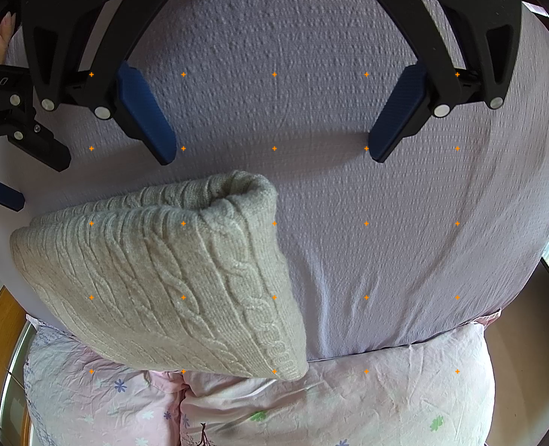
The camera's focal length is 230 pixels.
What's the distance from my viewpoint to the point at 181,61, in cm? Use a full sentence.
Measured from the camera, the point at 181,61 is 8.4 cm away.
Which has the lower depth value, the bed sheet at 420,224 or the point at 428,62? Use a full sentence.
Between the bed sheet at 420,224 and the point at 428,62, the one that comes first in depth is the point at 428,62.
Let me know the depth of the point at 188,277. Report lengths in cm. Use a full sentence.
By my estimate, the point at 188,277 is 8.7 cm from the camera.
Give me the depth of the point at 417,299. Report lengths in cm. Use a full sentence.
Measured from the camera, the point at 417,299 is 19.5 cm away.
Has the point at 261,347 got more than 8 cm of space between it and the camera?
yes
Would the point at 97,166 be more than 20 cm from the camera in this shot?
no
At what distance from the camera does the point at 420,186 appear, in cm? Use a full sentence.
Looking through the camera, the point at 420,186 is about 12.5 cm away.
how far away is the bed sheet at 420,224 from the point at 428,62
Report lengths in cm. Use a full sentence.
The distance separating the point at 428,62 and the bed sheet at 420,224 is roughly 12.7 cm.
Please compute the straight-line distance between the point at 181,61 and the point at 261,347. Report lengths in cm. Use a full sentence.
The distance separating the point at 181,61 and the point at 261,347 is roughly 15.3 cm.
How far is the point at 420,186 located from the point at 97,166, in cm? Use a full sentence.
The distance from the point at 420,186 to the point at 97,166 is 20.6 cm.
